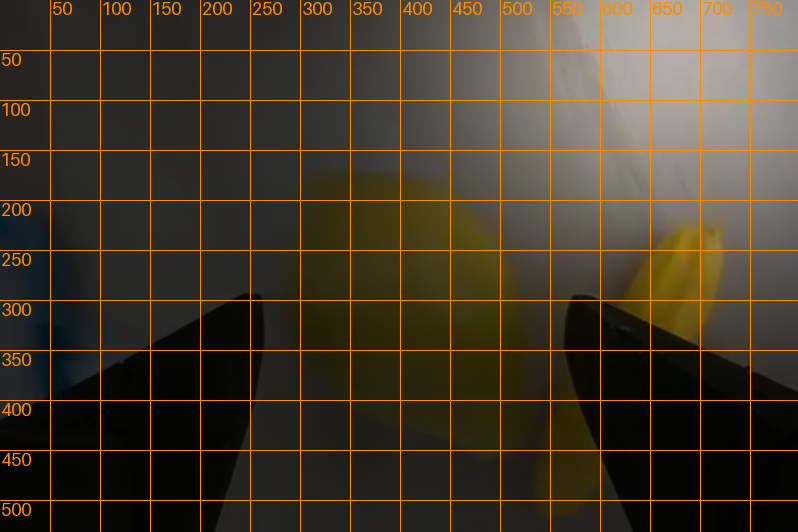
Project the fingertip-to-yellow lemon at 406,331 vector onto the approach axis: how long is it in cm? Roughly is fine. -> 1
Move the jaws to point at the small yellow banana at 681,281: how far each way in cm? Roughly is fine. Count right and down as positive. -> (+5, -1)
